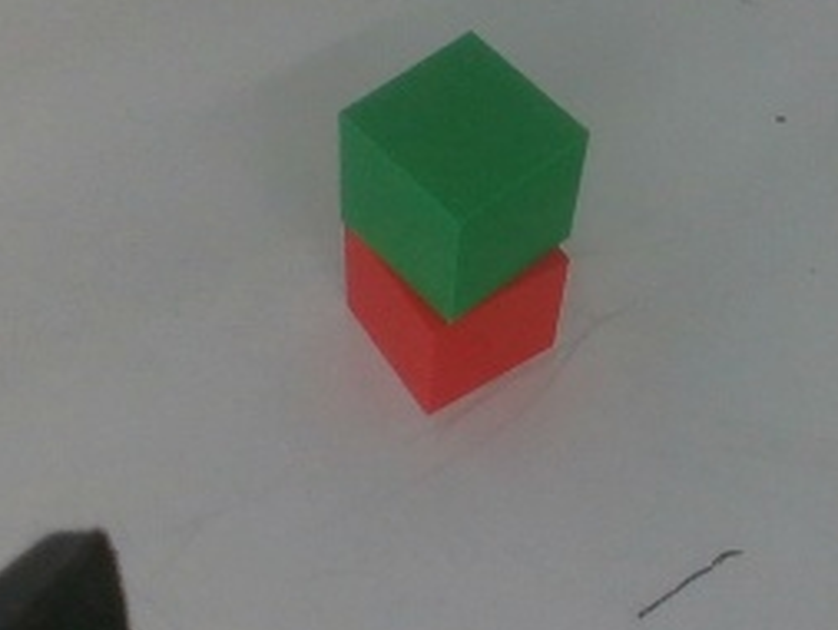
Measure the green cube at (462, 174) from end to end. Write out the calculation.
Physical size ≈ 6.7 cm
Edges: (379, 91), (541, 253)
Size in pixels = √((541 - 379)² + (253 - 91)²) = 229 px
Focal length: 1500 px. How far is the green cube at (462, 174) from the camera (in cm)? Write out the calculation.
Depth = focal length × physical size / size in pixels = 1500 × 6.7 / 229 = 43.9 cm
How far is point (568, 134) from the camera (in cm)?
41.8
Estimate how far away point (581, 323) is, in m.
0.51
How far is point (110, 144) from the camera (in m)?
0.55
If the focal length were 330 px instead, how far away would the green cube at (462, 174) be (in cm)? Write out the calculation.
Depth = focal length × physical size / size in pixels = 330 × 6.7 / 229 = 9.7 cm
